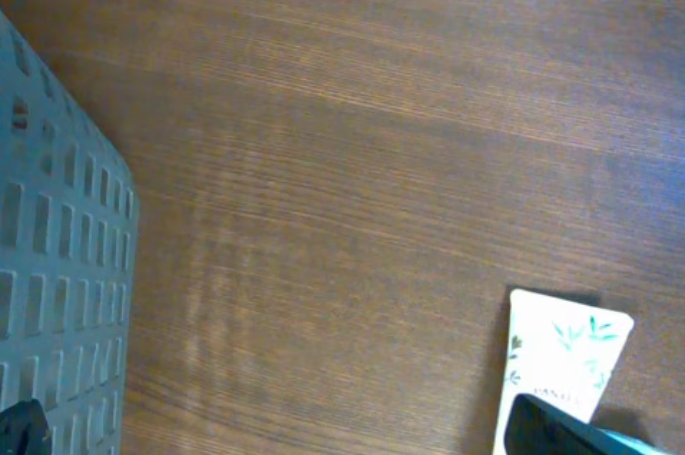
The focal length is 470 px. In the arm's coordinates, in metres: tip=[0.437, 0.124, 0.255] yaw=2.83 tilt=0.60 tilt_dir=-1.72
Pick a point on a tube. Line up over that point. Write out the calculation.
Tube: at (568, 335)
Where the gripper would land: (317, 349)
Offset right in the picture ≈ 0.179 m
Offset up in the picture ≈ 0.014 m
Picture right, in the arm's axes = (cos(yaw), sin(yaw)) = (cos(2.83), sin(2.83)) = (-0.952, 0.307)
Picture up, in the arm's axes = (-sin(yaw), cos(yaw)) = (-0.307, -0.952)
Move = offset right * picture right + offset up * picture up = 0.179 * (-0.952, 0.307) + 0.014 * (-0.307, -0.952) = (-0.175, 0.042) m
Goal = tip + move = (0.437, 0.124) + (-0.175, 0.042) = (0.262, 0.166) m
Distance to move = sqrt((-0.175)^2 + 0.042^2) = 0.180 m
Lined up before the move (within 0.02 m)? 0.180 >= 0.02, so no
